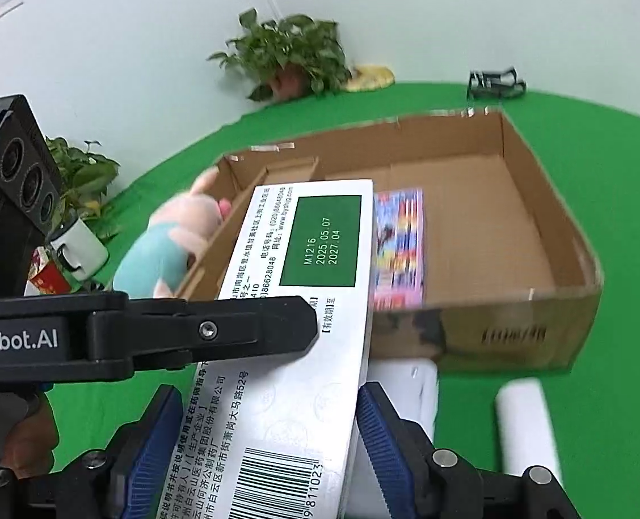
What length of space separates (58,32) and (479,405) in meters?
1.493

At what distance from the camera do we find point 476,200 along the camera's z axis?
420mm

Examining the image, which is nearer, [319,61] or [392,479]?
[392,479]

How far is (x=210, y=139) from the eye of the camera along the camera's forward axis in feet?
4.190

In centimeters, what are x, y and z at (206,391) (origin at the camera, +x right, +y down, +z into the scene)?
(-4.5, 5.3, 12.8)

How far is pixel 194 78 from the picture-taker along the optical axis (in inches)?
48.22

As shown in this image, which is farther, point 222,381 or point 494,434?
point 494,434

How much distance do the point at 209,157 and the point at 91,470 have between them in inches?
43.34

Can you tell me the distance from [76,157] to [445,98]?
1105mm

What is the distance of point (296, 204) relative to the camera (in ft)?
0.590

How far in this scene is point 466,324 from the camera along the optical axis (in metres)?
0.211

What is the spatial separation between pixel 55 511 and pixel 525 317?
0.244 meters

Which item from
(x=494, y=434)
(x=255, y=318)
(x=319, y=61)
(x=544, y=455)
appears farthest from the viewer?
(x=319, y=61)

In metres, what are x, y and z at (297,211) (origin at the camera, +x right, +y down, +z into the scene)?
(-0.011, -0.025, 0.177)

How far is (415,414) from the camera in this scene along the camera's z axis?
0.689ft

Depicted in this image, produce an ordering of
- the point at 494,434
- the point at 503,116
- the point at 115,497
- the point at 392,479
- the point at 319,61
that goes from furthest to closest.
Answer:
the point at 319,61
the point at 503,116
the point at 494,434
the point at 392,479
the point at 115,497

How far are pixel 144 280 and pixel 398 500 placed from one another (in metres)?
0.334

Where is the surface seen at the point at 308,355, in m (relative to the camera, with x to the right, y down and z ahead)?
(-0.004, 0.036, 0.129)

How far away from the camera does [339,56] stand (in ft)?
3.992

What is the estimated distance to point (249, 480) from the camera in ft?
0.346

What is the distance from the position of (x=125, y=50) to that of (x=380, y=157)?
1.119m

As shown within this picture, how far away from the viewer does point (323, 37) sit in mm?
1174
